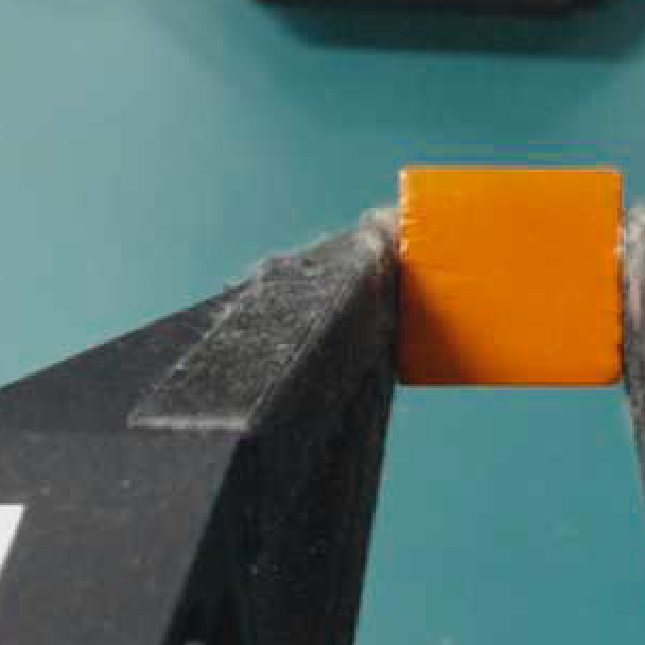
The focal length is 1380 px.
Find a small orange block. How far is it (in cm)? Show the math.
Position in the image: (508, 276)
Opposite edges: (509, 385), (511, 168)
Span in pixels = √((511 − 509)² + (385 − 168)²) = 217 px
Actual span ≈ 2.5 cm
Depth = focal length × actual span / span in pixels = 1380 × 2.5 / 217 = 15.9 cm
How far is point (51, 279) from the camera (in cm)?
31.6
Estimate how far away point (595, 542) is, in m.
0.30
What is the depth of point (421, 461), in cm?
30.5
